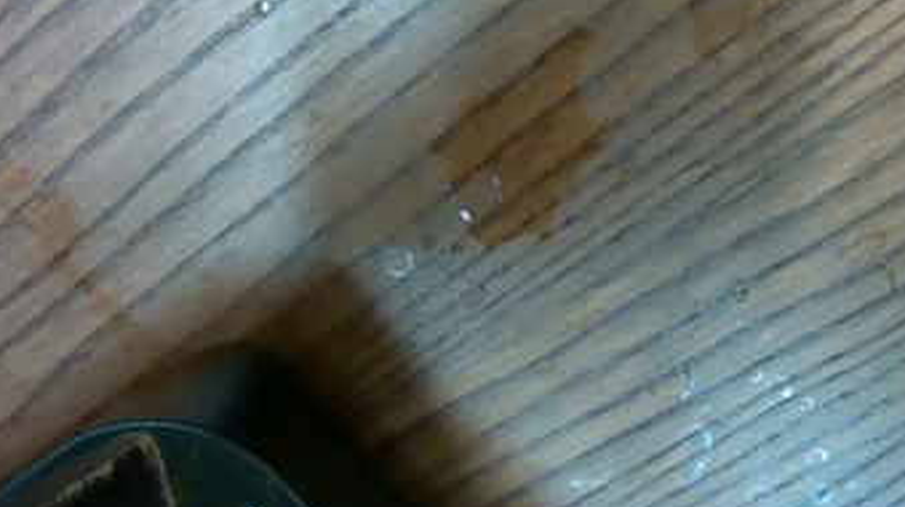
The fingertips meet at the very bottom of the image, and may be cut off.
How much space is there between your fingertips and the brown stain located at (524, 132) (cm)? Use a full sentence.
The fingertips are 9 centimeters from the brown stain located at (524, 132).
